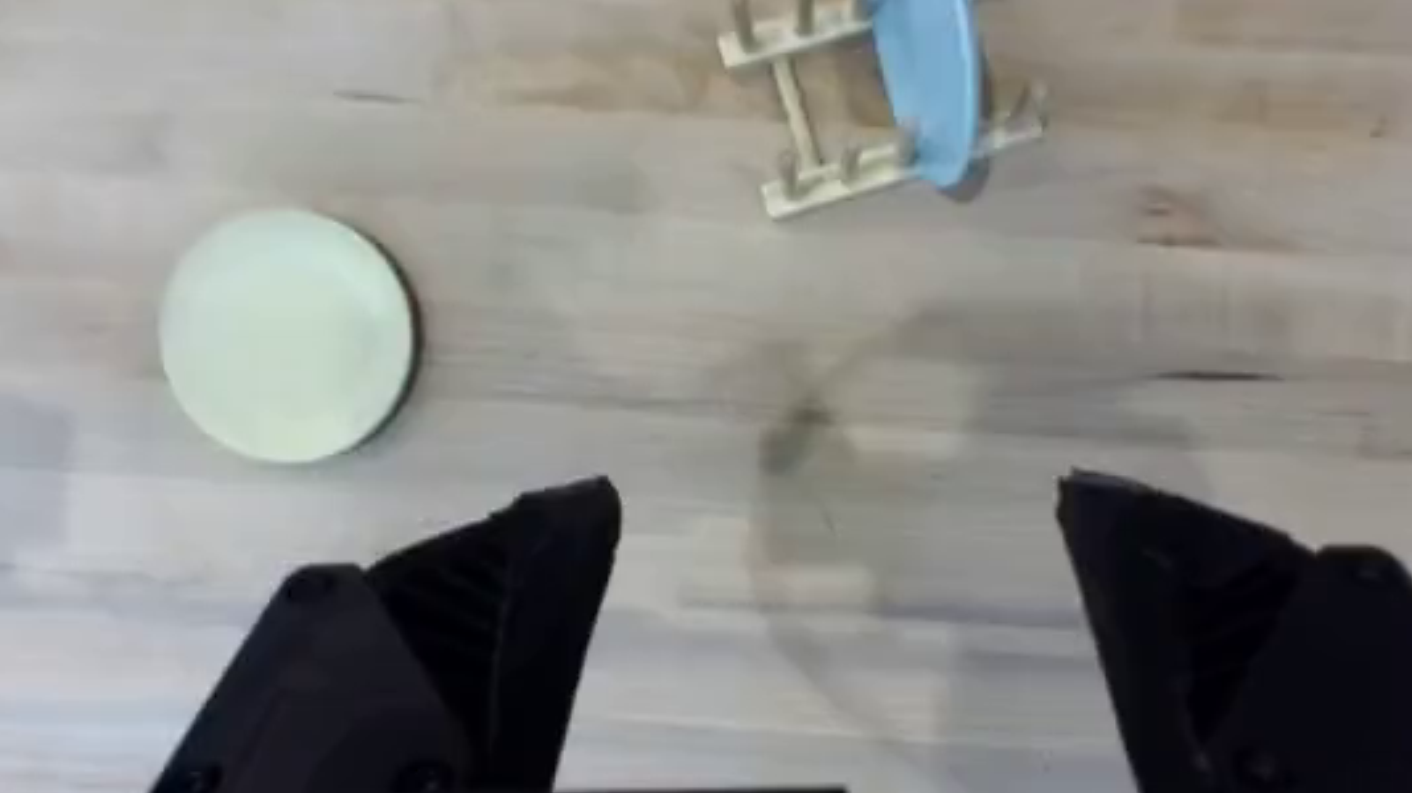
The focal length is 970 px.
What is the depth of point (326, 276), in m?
0.441
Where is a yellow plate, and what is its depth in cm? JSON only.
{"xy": [286, 315], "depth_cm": 44.3}
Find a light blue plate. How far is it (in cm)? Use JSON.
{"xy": [921, 6], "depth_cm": 35.5}
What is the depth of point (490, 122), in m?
0.439
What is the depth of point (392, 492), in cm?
44.7
